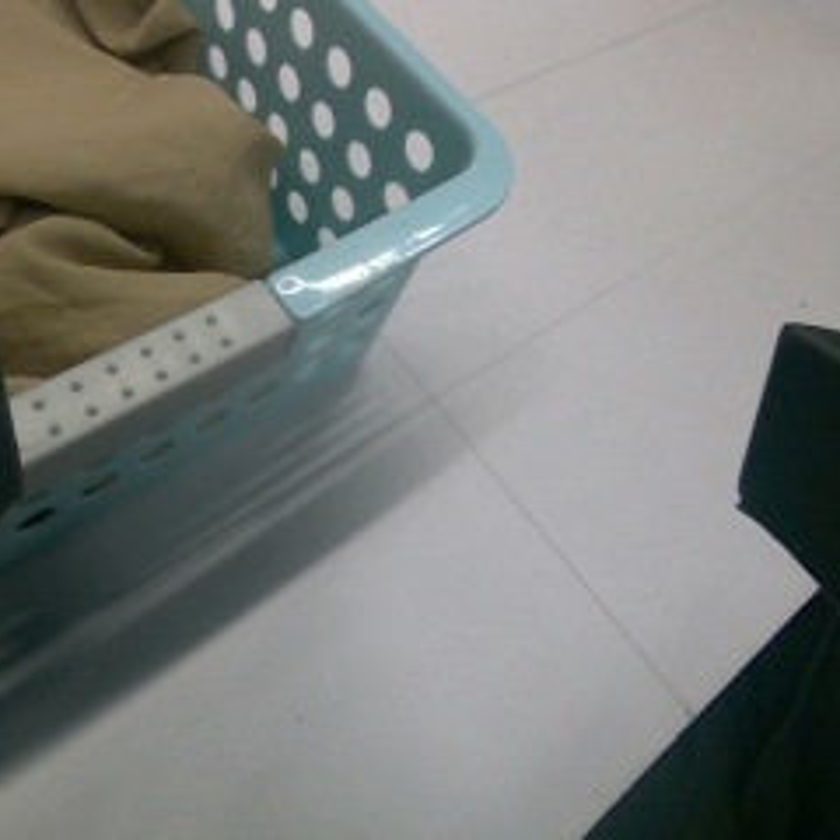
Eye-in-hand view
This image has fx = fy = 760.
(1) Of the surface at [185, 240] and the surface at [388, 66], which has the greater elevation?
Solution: surface at [388, 66]
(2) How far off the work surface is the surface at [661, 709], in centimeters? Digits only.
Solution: 0.0
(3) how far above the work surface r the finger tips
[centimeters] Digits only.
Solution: 9.4
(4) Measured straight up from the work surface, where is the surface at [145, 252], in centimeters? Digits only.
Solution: 5.2
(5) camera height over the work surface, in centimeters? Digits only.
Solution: 18.5
